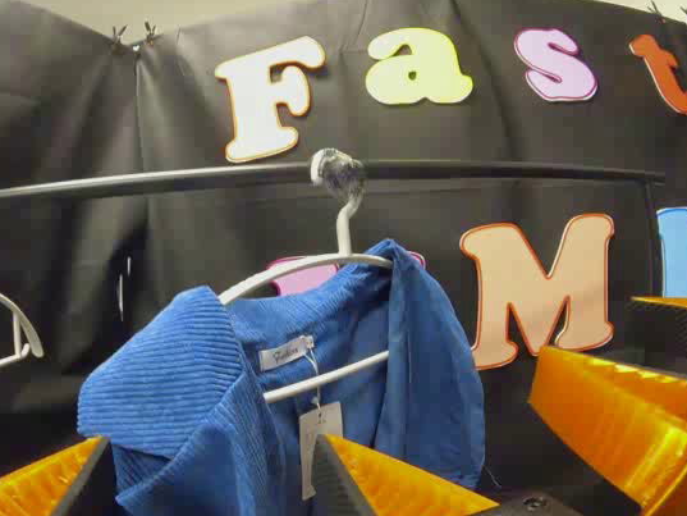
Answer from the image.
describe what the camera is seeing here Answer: A corduroy garment hangs from a rail in front of a dark backdrop with colourful letters, with gripper fingers reaching in from the bottom and right edges.
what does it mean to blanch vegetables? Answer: Boil briefly, then cool in ice water
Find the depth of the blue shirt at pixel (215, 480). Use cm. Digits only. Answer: 14.0
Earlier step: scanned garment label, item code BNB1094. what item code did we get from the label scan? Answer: BNB1094
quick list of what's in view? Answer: A garment on a hanger, a metal rail, cut-out letters on a dark backdrop, part of another hanger and some gripper fingers.
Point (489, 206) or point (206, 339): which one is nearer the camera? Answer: point (206, 339)
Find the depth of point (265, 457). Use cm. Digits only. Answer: 16.5
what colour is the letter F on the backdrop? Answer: Cream with an orange edge
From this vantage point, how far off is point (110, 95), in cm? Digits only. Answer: 86.6
